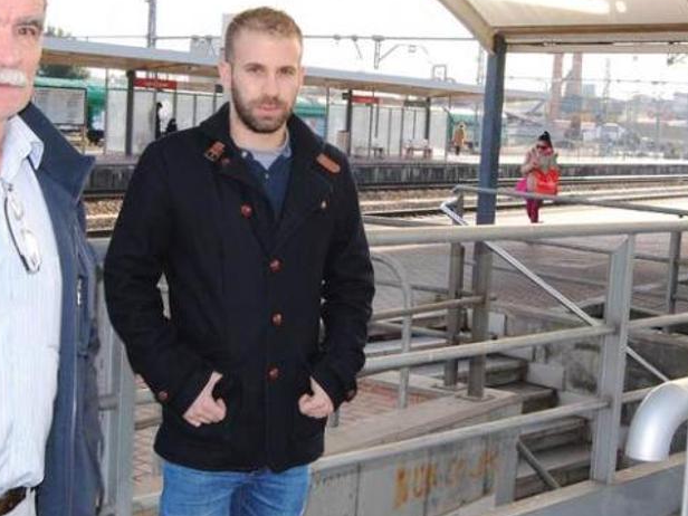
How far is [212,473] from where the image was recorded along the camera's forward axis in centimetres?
290

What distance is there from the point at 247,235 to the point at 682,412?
53.8 inches

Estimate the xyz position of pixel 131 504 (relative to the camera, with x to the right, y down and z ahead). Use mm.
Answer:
(-580, 671, 3317)

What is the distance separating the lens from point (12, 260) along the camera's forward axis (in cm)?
197

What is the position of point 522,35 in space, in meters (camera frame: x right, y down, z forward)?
(1.29, -1.61, 8.80)

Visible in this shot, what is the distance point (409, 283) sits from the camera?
6.51 meters

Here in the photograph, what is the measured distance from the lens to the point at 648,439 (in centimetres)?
167

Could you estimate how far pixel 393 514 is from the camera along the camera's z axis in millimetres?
5832

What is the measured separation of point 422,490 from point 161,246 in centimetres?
354

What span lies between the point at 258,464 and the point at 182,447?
7.2 inches

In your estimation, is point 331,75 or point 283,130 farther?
point 331,75

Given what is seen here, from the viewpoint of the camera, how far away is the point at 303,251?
289 cm

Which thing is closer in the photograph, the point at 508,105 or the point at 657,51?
the point at 657,51

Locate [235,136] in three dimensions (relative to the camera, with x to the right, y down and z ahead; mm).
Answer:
(-261, -290, 2901)

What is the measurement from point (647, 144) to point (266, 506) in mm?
65482

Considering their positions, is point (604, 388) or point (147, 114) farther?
point (147, 114)

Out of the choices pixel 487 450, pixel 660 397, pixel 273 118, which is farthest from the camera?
pixel 487 450

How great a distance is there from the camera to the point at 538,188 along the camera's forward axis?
1826 cm

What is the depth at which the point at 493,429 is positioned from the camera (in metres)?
4.48

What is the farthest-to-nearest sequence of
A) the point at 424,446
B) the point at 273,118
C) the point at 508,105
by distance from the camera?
the point at 508,105 → the point at 424,446 → the point at 273,118

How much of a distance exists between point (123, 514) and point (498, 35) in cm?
629

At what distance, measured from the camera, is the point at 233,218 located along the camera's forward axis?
9.24ft

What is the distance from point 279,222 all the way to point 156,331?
1.24ft
